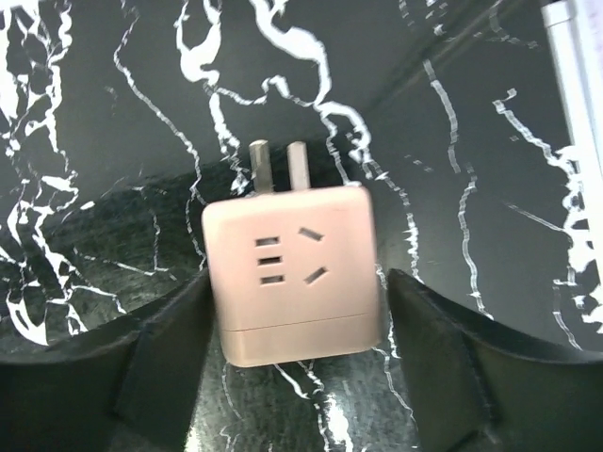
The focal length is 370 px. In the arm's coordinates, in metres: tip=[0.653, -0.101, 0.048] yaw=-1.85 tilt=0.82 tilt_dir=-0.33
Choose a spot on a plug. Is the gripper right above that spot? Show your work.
Plug: at (292, 254)
Going straight down, the gripper lands at: (300, 278)
Gap right in the image: about -0.004 m
Gap up in the image: about 0.012 m
Image right, in the arm's axes = (cos(yaw), sin(yaw)) = (cos(-1.85), sin(-1.85)) = (-0.276, -0.961)
Image up, in the arm's axes = (-sin(yaw), cos(yaw)) = (0.961, -0.276)
Move = gap right * image right + gap up * image up = -0.004 * (-0.276, -0.961) + 0.012 * (0.961, -0.276) = (0.013, 0.001) m
Target = tip + move = (0.653, -0.101) + (0.013, 0.001) = (0.666, -0.100) m
Distance to move = sqrt(0.013^2 + 0.001^2) = 0.013 m
Lined up (within 0.02 m)? 0.013 < 0.02, so yes
